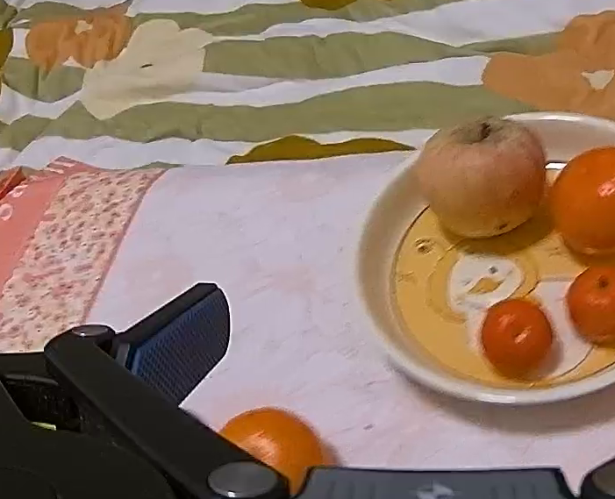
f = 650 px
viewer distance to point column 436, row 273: 37.5 centimetres
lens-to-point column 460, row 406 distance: 32.4 centimetres
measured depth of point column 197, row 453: 7.0 centimetres
